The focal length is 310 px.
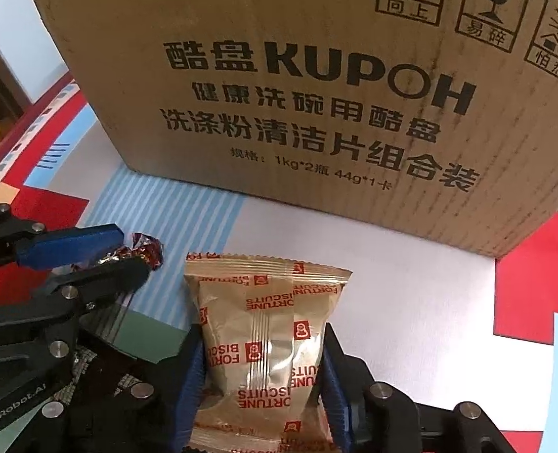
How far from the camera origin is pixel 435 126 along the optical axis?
0.295 ft

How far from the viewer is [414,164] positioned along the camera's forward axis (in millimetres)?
109

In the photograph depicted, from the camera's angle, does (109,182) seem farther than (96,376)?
Yes

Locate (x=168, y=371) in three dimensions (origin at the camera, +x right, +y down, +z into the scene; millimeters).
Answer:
(-33, 43, 82)

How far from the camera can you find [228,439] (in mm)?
91

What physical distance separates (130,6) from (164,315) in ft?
0.44

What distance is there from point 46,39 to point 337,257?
1018 millimetres

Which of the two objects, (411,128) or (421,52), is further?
(411,128)

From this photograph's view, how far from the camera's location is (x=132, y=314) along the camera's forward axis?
141 millimetres

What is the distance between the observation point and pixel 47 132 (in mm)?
240

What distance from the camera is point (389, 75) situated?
0.08m

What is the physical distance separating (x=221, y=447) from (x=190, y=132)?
13.2cm

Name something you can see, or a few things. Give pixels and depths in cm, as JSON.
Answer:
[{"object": "candy", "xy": [150, 247], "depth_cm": 15.3}, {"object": "gold fortune biscuit packet", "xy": [266, 333], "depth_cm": 10.0}]

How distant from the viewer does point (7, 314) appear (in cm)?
7.4

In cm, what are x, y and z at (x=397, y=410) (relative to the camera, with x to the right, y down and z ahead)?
(3.1, 4.6, 6.6)

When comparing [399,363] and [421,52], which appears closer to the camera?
[421,52]

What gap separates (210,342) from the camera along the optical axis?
9.9 centimetres

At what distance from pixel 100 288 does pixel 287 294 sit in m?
0.08
